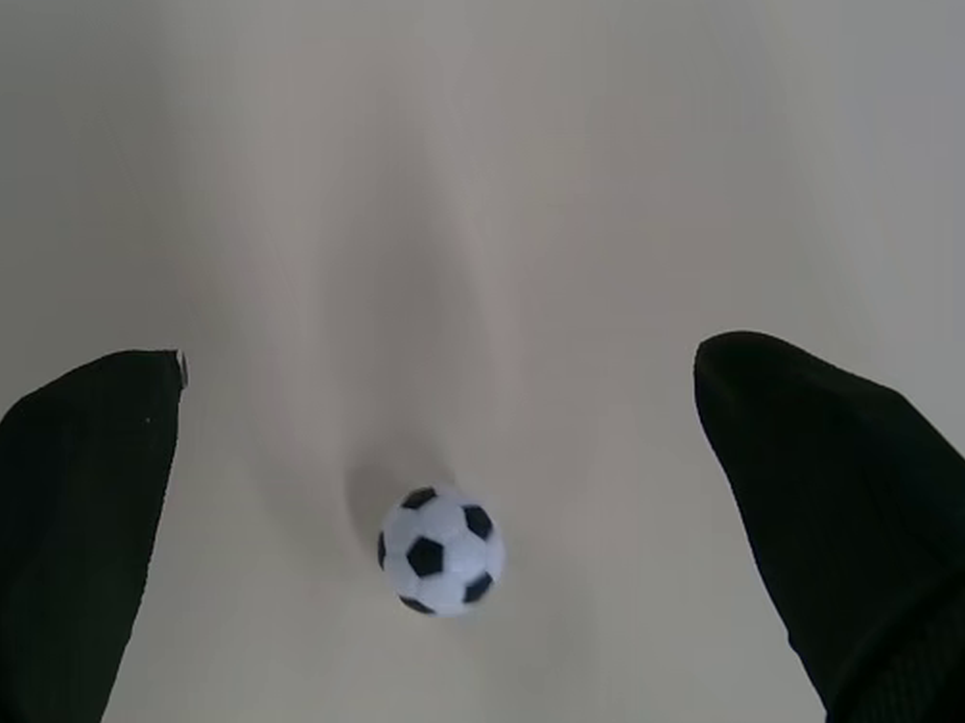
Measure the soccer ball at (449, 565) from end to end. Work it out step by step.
Physical span ~ 2.3 cm
Opposite edges: (407, 495), (473, 605)
Apparent span = sqrt((473 - 407)**2 + (605 - 495)**2) = 128 px
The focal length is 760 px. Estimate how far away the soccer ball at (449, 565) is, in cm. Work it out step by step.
Depth = focal length * physical span / apparent span = 760 * 2.3 / 128 = 13.7 cm
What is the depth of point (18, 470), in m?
0.065
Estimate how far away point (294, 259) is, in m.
0.165
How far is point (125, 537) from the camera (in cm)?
7.9
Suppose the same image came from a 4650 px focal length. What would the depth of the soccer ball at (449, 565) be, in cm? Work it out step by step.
Depth = focal length * physical span / apparent span = 4650 * 2.3 / 128 = 83.6 cm
